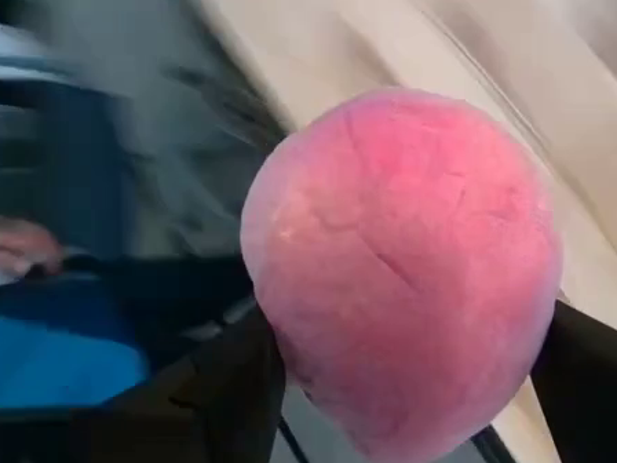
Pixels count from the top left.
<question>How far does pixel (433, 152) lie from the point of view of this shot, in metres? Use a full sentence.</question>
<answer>The z-distance from the camera to pixel (433, 152) is 0.082 m.</answer>
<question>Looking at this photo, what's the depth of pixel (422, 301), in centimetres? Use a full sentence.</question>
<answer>In camera coordinates, pixel (422, 301) has a depth of 7.8 cm.</answer>
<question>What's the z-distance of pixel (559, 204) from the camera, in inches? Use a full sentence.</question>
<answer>The range from the camera to pixel (559, 204) is 9.5 in.</answer>
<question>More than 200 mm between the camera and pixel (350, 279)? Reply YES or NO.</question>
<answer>NO.</answer>
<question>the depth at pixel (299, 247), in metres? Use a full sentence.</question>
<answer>Pixel (299, 247) has a depth from the camera of 0.086 m.</answer>
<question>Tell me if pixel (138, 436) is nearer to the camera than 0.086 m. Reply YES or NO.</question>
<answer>YES.</answer>
